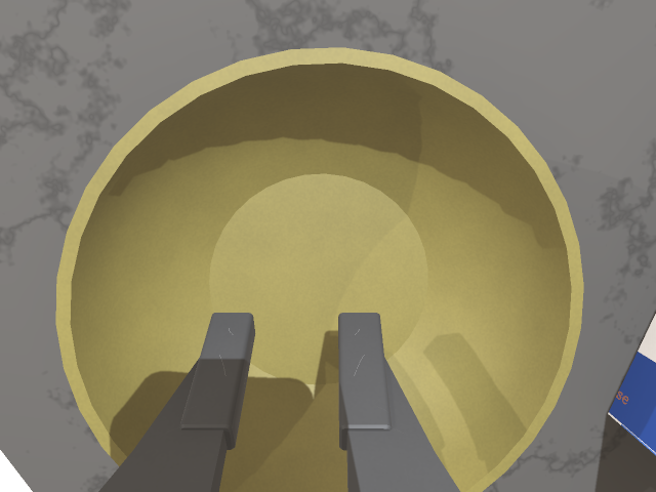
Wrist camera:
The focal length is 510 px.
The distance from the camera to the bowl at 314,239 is 14 cm.
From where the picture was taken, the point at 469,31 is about 14 cm away.
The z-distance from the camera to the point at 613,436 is 17 cm.
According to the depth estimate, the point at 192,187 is 13 cm from the camera.
